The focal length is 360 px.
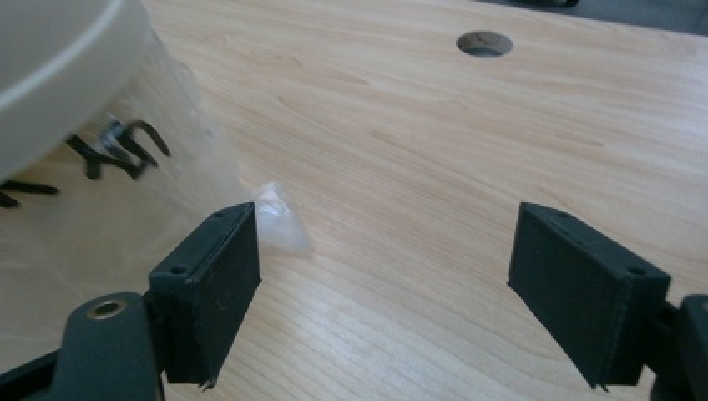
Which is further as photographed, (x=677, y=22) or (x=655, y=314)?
(x=677, y=22)

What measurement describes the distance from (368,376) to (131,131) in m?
0.133

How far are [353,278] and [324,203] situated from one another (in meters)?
0.054

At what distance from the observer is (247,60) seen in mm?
341

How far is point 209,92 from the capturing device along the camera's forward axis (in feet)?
1.025

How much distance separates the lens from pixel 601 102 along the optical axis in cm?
25.9

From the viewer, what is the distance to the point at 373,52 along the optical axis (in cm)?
33.1

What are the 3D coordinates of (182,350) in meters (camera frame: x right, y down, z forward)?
(-0.031, 0.027, 0.066)

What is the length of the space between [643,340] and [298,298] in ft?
0.482

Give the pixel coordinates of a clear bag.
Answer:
[126, 218]

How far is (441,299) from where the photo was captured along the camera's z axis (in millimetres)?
179

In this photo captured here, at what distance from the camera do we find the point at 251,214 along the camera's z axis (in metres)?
0.092

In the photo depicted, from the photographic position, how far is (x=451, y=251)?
19.4cm

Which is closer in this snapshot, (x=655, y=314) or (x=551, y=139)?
(x=655, y=314)

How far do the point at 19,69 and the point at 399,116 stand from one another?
222mm

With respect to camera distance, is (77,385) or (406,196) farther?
(406,196)

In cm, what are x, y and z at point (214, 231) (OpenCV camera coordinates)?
(-3.1, 0.7, 8.1)

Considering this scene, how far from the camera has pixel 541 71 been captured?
0.954 feet
